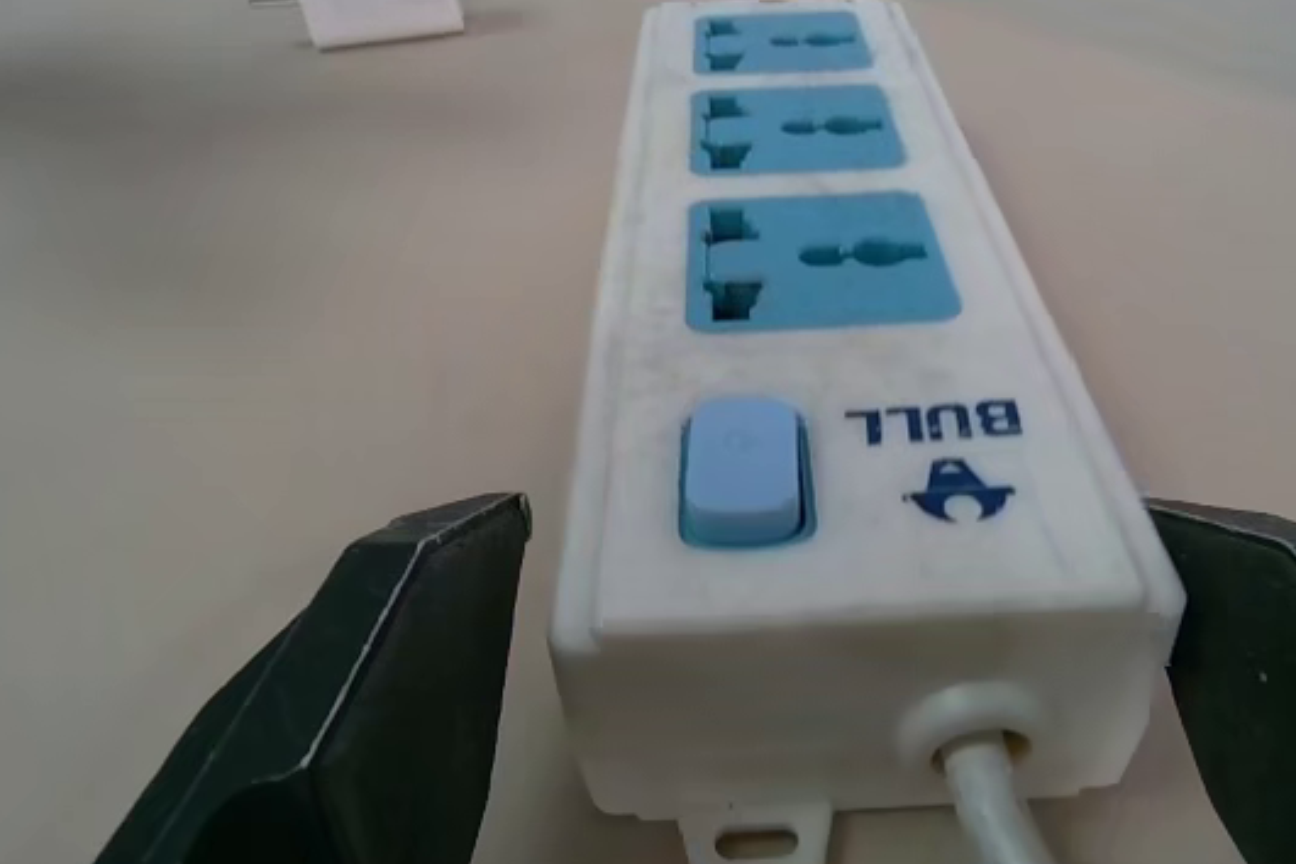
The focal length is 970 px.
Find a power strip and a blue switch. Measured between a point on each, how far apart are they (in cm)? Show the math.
Power strip: at (860, 535), depth ≈ 8.4 cm
Blue switch: at (745, 442), depth ≈ 8.9 cm
Gap in the image plane ≈ 1.3 cm
Depth gap = 8.9 - 8.4 = 0.5 cm
Total distance = sqrt(gap in the image plane^2 + depth gap^2) = sqrt(1.3^2 + 0.5^2) = 1.4 cm
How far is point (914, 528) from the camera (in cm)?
8.4
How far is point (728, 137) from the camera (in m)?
0.142
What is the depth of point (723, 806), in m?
0.093
